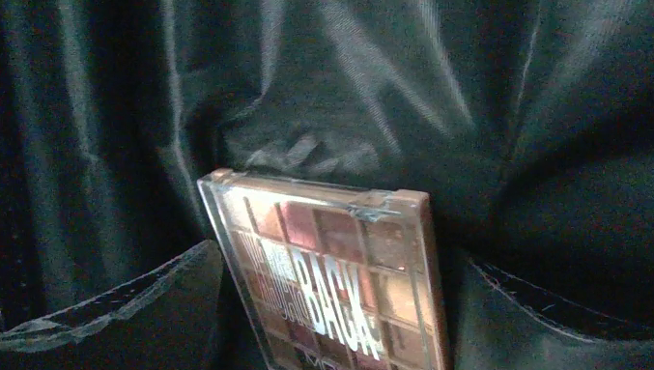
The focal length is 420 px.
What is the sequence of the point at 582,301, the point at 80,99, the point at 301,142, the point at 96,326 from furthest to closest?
the point at 80,99
the point at 301,142
the point at 582,301
the point at 96,326

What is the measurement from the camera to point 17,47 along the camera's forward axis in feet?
0.53

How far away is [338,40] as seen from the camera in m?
0.13

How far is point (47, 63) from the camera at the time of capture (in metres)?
0.16

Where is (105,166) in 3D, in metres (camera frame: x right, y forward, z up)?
(-0.094, 0.176, 0.008)

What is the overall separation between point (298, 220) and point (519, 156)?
7.3cm

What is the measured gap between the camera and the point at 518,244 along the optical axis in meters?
0.11

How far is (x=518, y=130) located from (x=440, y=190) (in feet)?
0.09

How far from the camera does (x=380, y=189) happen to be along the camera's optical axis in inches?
5.14

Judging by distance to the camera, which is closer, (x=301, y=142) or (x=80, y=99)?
(x=301, y=142)

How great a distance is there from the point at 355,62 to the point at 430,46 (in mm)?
25

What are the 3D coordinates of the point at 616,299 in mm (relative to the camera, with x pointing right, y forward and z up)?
(71, 100, -28)

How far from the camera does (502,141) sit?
103mm

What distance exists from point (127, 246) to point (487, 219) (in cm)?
15.1

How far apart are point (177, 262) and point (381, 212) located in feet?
0.20

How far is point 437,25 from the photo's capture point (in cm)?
10.7

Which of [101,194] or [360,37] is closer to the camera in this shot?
[360,37]

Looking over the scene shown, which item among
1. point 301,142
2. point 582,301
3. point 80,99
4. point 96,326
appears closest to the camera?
point 96,326

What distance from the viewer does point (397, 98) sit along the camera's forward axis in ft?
0.39

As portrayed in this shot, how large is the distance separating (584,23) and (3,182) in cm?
20.5

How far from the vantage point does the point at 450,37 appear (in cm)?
10.5

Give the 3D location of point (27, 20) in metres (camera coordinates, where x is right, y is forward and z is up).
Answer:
(-0.115, 0.160, 0.063)

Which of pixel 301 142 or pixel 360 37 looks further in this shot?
pixel 301 142
